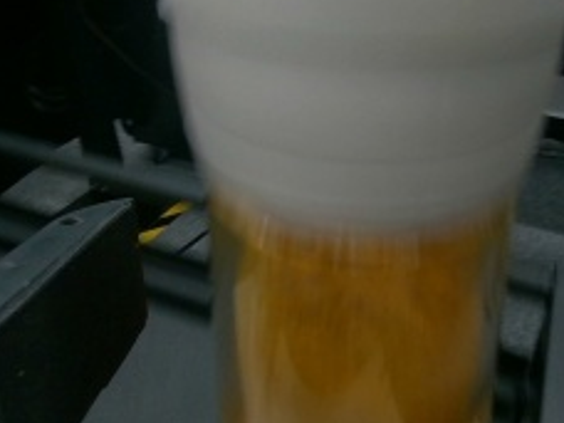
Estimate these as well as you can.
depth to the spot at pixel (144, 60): 1.69 meters
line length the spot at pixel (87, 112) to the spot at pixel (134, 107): 0.28 meters
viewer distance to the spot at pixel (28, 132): 1.65 meters
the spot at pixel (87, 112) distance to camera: 1.57 meters
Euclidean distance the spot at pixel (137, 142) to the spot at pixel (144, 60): 0.40 meters
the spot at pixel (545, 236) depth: 1.58 meters
